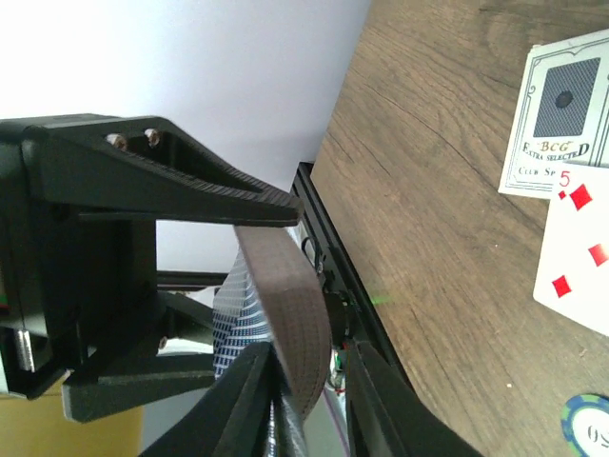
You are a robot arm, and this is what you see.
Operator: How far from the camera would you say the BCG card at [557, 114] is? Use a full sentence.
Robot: The BCG card at [557, 114] has a depth from the camera of 0.210 m.
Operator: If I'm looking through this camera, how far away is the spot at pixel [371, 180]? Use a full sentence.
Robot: Along the camera's viewing axis, the spot at pixel [371, 180] is 0.428 m out.
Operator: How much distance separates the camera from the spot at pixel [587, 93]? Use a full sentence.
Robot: The distance between the lens and the spot at pixel [587, 93] is 0.196 m.
